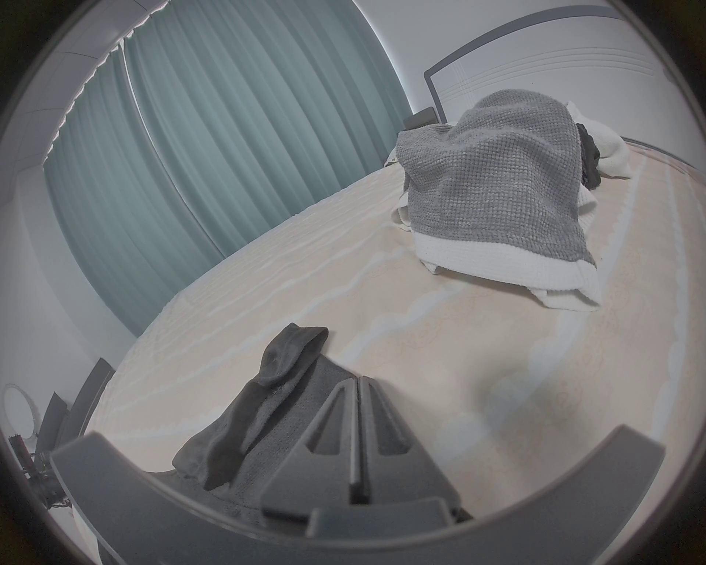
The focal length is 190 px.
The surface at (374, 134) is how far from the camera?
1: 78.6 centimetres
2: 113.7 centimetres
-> 2
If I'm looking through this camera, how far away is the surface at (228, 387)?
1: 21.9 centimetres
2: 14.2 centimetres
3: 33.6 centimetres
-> 2
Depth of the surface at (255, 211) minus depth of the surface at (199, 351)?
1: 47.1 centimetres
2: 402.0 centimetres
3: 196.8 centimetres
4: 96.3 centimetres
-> 4
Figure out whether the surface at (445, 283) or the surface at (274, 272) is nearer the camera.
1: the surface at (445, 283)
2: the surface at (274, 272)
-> 1
